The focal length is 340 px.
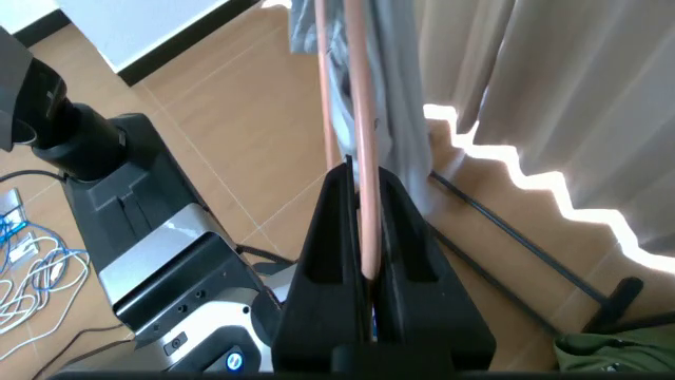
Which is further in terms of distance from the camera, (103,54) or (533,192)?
(103,54)

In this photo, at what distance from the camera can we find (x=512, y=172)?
119.7cm

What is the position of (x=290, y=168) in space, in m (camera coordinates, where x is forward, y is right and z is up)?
(1.394, -0.187, 0.100)

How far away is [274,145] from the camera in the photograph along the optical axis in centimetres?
146.1

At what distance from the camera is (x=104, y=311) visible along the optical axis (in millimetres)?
1234

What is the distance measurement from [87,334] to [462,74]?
5.035 ft

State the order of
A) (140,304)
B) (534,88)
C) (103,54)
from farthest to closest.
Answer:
1. (103,54)
2. (534,88)
3. (140,304)

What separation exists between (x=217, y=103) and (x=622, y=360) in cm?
163.9

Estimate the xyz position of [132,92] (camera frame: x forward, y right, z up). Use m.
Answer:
(1.794, -1.078, 0.532)

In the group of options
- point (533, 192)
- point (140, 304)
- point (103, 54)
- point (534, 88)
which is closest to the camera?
point (140, 304)

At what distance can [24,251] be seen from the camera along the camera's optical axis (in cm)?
140.6

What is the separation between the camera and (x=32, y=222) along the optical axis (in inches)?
57.68

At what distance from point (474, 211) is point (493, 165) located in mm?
198

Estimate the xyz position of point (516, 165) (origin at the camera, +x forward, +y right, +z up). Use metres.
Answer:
(1.176, 0.613, 0.096)

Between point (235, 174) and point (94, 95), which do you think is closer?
point (235, 174)

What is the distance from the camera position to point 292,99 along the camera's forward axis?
1.56 metres

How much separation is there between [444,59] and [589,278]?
2.625 feet

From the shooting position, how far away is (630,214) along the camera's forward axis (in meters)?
0.97

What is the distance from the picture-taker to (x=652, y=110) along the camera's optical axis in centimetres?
71.7

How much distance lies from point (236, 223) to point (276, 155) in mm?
323

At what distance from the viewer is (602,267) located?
1026mm

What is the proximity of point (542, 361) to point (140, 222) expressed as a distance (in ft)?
3.44

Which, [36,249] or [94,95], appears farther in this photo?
[94,95]
